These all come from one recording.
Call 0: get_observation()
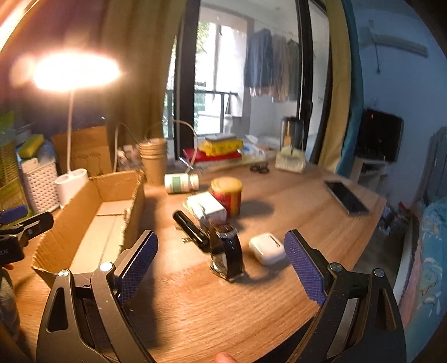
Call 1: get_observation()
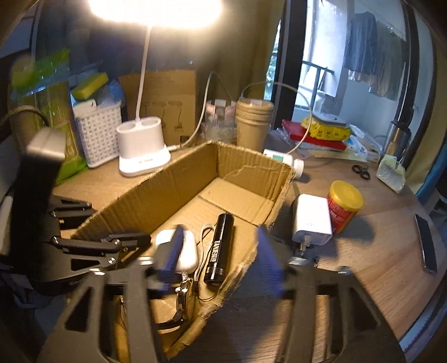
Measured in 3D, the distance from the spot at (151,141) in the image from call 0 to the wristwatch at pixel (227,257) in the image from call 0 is 36.5 cm.
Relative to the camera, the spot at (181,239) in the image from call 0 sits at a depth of 25.7 cm.
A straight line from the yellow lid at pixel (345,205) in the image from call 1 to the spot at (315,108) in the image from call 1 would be 225.1 cm long.
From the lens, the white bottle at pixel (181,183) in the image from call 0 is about 37.7 cm away.
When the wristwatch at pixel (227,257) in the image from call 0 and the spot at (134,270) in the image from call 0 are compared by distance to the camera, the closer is the spot at (134,270) in the image from call 0.
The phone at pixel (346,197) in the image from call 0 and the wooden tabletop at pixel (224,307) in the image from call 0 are 39.1 cm apart.
